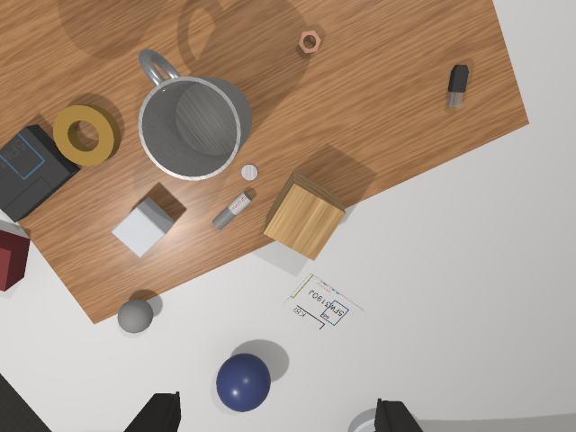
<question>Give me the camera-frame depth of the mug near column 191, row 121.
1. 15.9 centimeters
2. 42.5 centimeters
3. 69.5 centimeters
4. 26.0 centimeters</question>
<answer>2</answer>
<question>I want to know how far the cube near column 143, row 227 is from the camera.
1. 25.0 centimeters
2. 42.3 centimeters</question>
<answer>2</answer>
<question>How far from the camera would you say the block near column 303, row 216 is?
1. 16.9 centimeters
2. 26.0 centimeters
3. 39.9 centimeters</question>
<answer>3</answer>
